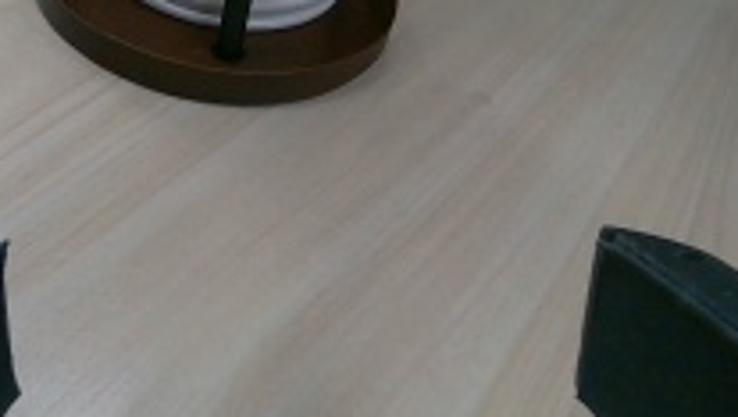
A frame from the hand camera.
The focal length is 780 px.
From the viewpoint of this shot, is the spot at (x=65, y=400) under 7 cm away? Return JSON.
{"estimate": false}

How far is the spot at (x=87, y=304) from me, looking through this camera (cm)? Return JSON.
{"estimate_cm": 14.6}

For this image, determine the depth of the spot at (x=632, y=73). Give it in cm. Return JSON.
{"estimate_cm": 27.6}

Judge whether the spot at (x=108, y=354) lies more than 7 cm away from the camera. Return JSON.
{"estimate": true}

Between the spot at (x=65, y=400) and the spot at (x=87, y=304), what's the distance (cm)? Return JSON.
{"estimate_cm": 2.1}

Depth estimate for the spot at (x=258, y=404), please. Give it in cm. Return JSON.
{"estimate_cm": 14.4}

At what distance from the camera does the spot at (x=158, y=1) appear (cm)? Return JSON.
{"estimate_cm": 19.7}

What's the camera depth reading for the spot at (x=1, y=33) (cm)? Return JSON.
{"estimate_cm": 19.1}

